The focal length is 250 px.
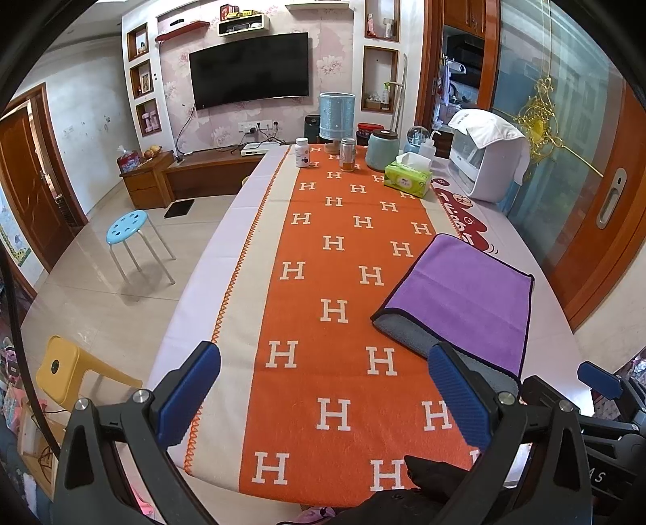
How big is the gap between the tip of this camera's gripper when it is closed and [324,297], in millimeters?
299

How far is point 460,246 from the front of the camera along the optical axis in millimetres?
521

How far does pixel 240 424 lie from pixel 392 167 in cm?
73.0

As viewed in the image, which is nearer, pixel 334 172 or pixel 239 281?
pixel 239 281

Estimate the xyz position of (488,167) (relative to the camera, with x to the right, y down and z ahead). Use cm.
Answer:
(51.8, -32.8, 59.3)

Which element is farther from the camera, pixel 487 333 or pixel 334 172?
pixel 334 172

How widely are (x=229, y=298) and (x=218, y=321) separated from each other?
5.1 cm

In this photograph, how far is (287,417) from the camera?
0.289 meters

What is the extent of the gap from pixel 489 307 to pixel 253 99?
2307 mm

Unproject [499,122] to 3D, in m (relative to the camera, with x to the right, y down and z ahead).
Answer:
(0.537, -0.457, 0.499)

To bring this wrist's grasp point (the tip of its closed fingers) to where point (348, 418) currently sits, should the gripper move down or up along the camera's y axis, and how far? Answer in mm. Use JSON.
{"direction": "down", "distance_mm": 159}

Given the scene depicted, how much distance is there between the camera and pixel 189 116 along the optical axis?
184.5 cm

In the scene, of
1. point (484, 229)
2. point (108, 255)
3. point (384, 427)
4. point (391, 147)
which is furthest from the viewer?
point (108, 255)

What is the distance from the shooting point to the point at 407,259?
1.631 ft

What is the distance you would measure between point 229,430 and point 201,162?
2264 mm

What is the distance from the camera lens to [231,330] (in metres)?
0.381

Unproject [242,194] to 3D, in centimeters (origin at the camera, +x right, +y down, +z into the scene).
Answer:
(-23.6, -23.4, 68.4)

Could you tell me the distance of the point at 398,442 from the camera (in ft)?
0.860

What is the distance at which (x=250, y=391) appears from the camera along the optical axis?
0.313 meters

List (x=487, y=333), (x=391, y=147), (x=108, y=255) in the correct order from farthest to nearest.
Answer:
(x=108, y=255) → (x=391, y=147) → (x=487, y=333)

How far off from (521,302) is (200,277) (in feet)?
2.238

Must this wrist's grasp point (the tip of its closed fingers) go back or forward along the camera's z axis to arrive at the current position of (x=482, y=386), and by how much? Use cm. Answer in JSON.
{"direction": "back", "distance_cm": 6.0}

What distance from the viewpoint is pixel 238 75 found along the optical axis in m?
1.570

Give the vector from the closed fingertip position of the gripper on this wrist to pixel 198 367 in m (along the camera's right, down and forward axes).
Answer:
(-0.050, 0.004, -0.043)

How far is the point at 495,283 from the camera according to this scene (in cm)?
44.4

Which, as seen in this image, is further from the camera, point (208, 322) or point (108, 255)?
point (108, 255)

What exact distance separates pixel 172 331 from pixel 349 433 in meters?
0.333
